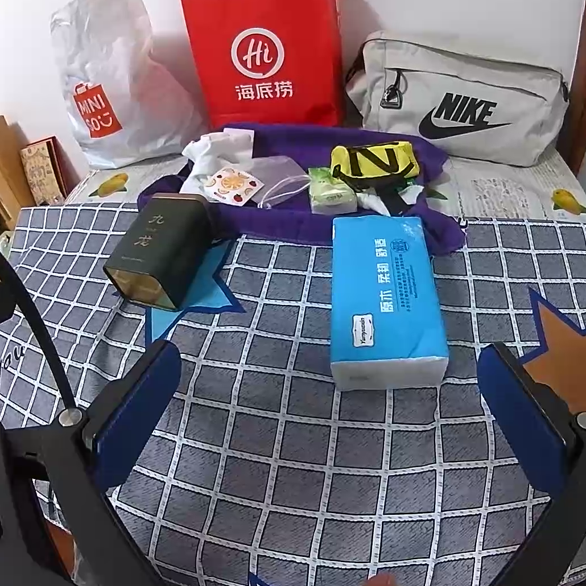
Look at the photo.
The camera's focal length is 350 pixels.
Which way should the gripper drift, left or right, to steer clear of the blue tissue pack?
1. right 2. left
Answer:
2
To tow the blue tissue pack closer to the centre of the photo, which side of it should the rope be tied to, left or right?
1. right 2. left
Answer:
2
